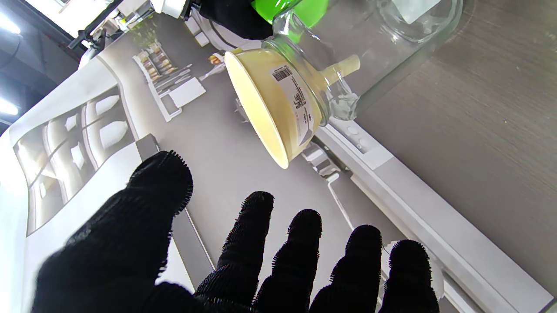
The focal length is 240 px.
Depth ordering question: point <300, 171> in front of point <142, 97> relative to the camera? Yes.
Which one is less deep in the scene, point <392, 201> or point <505, 88>? Point <505, 88>.
Check whether the distance from the camera to point <467, 233> exceeds 700 mm. No.
What's the camera depth reading for point <222, 29> (millimeters)? 854 mm.
dist point <505, 88> to point <222, 29> (millimeters)? 865 mm.
What's the 3D distance point <22, 194> to point <467, 233> (millimeters)? 1225 mm.
Let me know the depth of point <22, 194>. Give it in millimeters. 779 mm.
